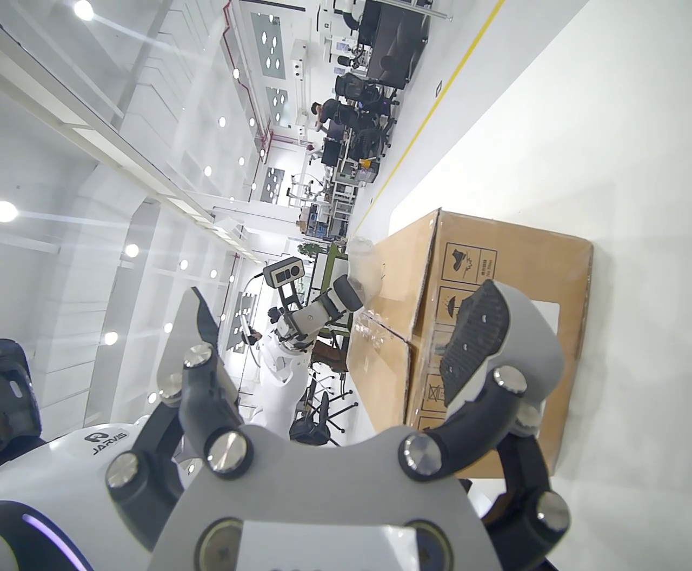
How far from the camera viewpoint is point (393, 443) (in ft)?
0.199

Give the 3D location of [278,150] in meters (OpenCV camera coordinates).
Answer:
(-1.519, -3.167, 6.344)

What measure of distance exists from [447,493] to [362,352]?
0.374 m

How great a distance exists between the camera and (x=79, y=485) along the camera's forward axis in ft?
1.071

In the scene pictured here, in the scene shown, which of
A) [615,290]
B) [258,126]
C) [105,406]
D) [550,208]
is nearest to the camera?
[615,290]

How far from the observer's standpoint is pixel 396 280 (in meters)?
0.298

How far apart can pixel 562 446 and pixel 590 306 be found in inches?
5.47

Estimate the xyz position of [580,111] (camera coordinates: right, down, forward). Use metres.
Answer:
(0.266, -0.183, 0.254)

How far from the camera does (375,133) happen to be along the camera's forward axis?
422.8 centimetres

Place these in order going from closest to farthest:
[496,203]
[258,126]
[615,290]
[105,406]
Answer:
[615,290], [496,203], [105,406], [258,126]

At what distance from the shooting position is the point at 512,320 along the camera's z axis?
0.231ft

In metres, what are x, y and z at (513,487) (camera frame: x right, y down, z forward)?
(0.050, 0.060, 0.068)

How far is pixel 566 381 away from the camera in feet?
0.761

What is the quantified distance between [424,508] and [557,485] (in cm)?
30.5

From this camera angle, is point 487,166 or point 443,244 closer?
point 443,244

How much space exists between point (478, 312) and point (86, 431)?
65.3 centimetres

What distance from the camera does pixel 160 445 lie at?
0.071 metres

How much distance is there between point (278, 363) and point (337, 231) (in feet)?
19.523

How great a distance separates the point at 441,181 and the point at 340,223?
5.799m

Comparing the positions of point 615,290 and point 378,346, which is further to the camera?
point 378,346

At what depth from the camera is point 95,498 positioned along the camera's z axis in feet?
1.067

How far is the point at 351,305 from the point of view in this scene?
402 millimetres

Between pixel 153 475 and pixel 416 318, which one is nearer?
pixel 153 475
